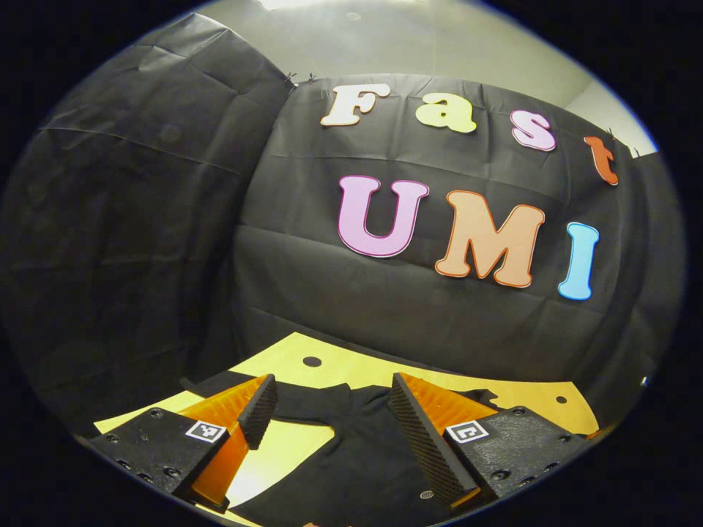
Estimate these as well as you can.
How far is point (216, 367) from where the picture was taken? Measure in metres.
0.781
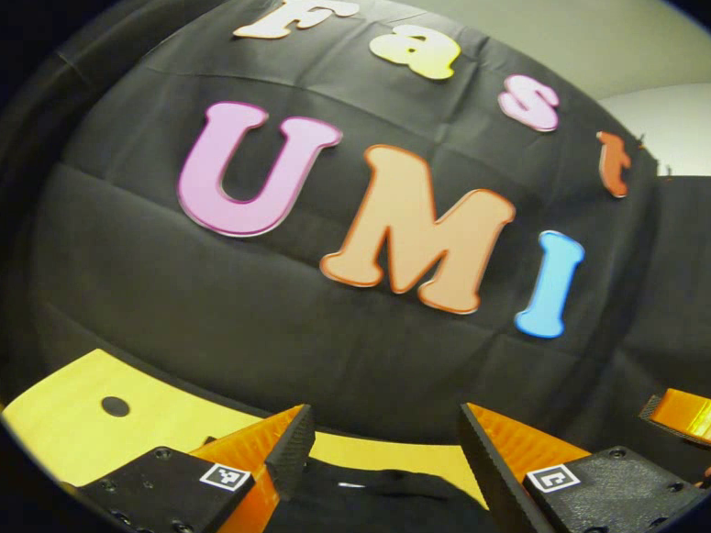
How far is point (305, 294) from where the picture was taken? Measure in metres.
0.520
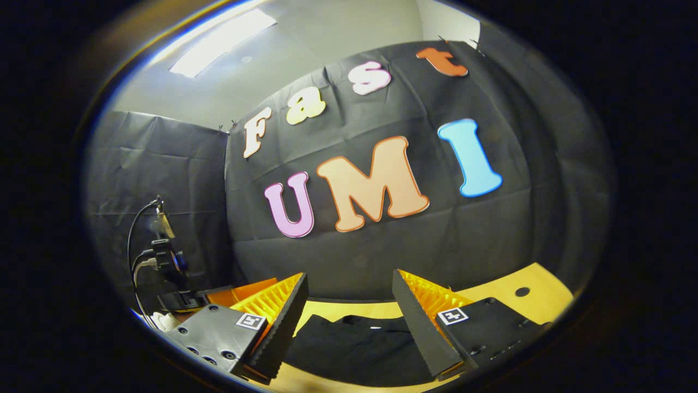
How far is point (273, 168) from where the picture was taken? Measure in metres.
0.807
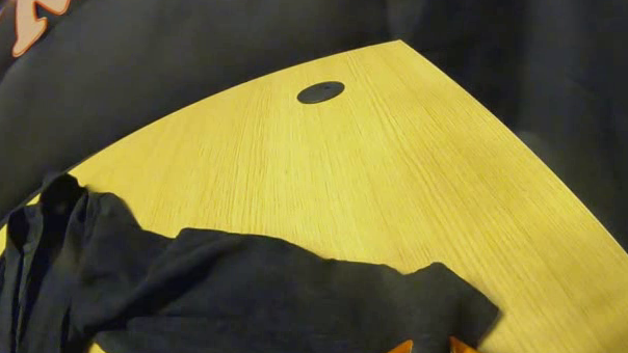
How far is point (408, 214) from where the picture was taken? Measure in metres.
0.211
